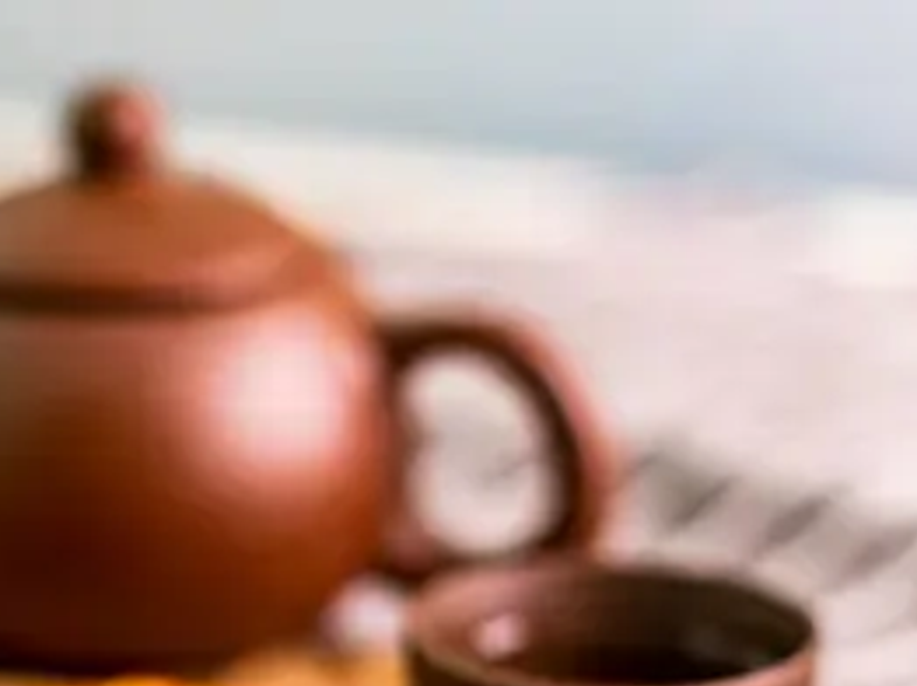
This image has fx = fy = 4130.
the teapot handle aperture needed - 35 mm.
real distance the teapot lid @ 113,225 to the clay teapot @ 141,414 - 33 mm.
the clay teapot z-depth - 657 mm.
